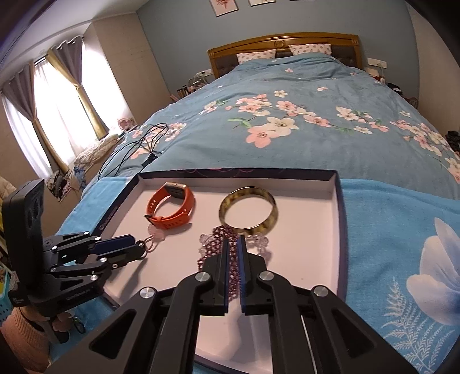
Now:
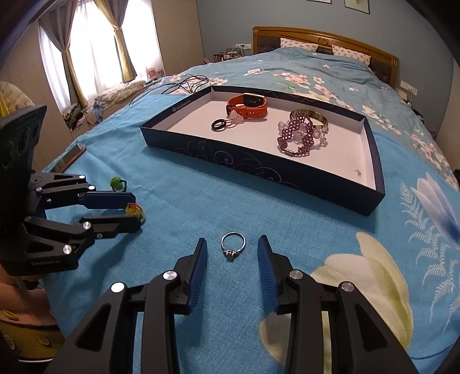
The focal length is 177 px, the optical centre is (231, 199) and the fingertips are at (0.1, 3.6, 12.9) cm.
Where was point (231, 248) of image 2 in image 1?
out of view
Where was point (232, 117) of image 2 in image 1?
[153, 232]
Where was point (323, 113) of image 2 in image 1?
[270, 184]
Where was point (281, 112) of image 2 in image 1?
[214, 197]
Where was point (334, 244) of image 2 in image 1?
out of view
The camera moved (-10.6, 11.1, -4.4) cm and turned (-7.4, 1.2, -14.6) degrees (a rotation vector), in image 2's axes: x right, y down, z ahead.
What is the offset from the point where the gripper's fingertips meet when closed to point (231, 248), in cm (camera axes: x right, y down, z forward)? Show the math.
Match in image 1: out of view, so can't triangulate
Depth by eye ≈ 12.8 cm
Right of the camera ≈ 0.0 cm
Down from the camera ≈ 3.7 cm
From the fingertips = (right, down, depth) - fingertips = (0.0, 3.7, 12.8) - (0.1, 3.6, 12.9) = (-0.1, 0.1, -0.1) cm
Would closing now pinch that exact spot? yes
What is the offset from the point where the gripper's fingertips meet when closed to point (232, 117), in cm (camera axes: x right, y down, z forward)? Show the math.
Match in image 1: (153, 232)
Lens distortion: too large to triangulate
Depth by eye ≈ 24.3 cm
Right of the camera ≈ 0.2 cm
Down from the camera ≈ -12.1 cm
From the fingertips = (right, down, depth) - fingertips = (0.2, -12.1, 24.3) - (0.1, 3.6, 12.9) = (0.1, -15.7, 11.4) cm
Would closing now pinch that exact spot? no
